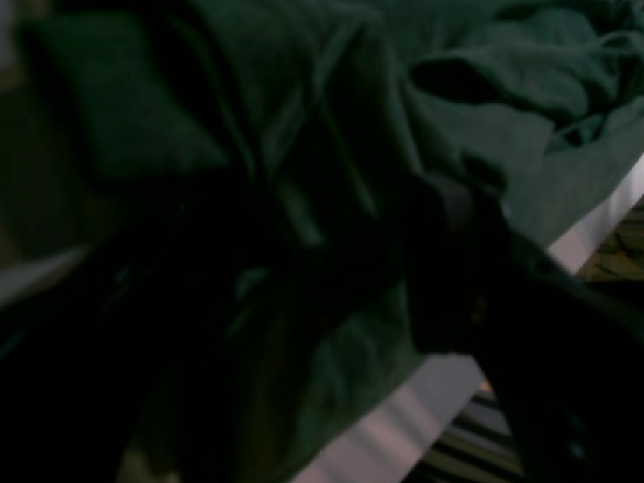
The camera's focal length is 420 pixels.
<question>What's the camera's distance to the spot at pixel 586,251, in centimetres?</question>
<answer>32.4 cm, roughly.</answer>
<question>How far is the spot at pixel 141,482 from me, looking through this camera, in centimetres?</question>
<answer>Estimated at 9.7 cm.</answer>
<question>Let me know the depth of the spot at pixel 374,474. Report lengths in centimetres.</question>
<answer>It's about 16.8 cm away.</answer>
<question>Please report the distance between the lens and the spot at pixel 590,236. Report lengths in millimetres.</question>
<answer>Maybe 330 mm.</answer>
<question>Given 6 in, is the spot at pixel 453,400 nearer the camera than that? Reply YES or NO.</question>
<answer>NO.</answer>
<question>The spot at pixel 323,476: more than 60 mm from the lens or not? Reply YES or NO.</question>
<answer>YES.</answer>
